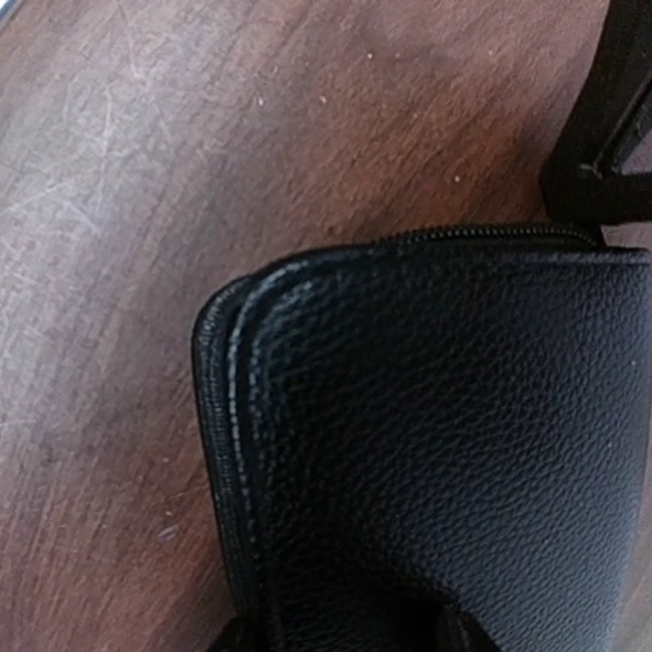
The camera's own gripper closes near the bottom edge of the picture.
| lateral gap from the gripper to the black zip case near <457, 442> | 1.8 centimetres to the right |
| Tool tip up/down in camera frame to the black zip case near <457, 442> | Up |
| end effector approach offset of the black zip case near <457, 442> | 1.1 centimetres |
